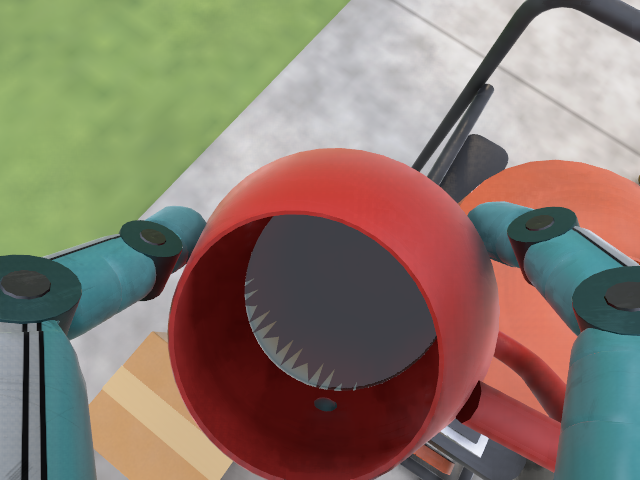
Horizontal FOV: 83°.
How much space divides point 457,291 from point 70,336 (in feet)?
0.29

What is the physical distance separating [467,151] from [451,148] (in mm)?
53

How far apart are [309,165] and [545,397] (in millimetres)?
135

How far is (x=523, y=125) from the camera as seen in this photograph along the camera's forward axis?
1.03 metres

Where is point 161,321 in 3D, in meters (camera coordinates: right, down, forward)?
(-0.356, 0.183, 0.806)

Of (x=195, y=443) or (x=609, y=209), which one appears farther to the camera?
(x=195, y=443)

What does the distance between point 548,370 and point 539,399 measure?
0.055 feet

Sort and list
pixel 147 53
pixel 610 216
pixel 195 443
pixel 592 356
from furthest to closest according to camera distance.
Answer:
pixel 147 53, pixel 195 443, pixel 610 216, pixel 592 356

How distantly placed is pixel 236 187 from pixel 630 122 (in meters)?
1.37

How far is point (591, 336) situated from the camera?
0.07 meters

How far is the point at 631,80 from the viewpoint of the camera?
43.55 inches

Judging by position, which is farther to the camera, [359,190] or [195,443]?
[195,443]

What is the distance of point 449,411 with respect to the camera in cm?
9.1

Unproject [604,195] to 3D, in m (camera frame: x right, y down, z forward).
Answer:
(0.313, -0.049, 0.395)

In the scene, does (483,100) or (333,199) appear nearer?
(333,199)

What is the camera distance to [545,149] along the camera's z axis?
101.2 centimetres

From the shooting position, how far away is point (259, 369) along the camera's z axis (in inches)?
6.39

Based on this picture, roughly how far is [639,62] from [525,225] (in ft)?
4.93

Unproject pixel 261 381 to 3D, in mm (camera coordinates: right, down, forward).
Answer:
(-26, 62, 157)

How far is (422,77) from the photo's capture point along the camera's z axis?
41.26 inches

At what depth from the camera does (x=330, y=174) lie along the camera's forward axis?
0.10 metres

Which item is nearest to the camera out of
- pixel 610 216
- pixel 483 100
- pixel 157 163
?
pixel 610 216

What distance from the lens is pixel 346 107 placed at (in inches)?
39.35
